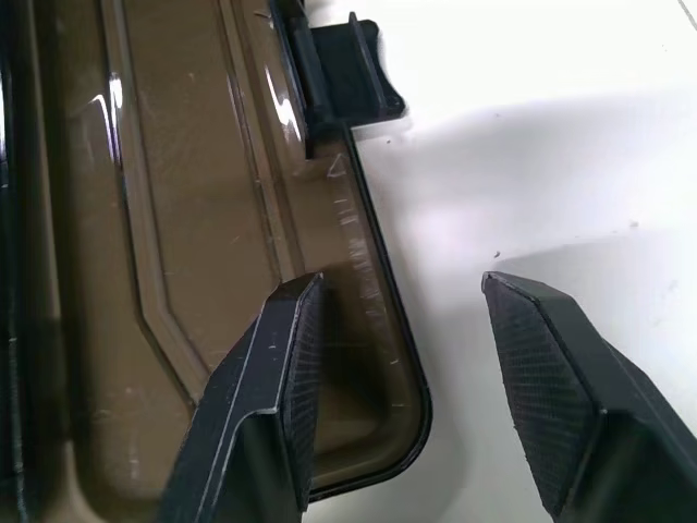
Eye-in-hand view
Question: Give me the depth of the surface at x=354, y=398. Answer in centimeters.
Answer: 9.8

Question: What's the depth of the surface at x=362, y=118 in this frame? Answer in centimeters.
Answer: 11.5

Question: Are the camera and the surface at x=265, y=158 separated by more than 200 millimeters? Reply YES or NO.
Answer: NO

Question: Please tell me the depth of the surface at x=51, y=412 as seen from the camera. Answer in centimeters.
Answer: 9.0

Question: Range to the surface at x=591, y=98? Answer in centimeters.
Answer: 13.4

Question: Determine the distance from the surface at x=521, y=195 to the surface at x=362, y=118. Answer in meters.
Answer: 0.050

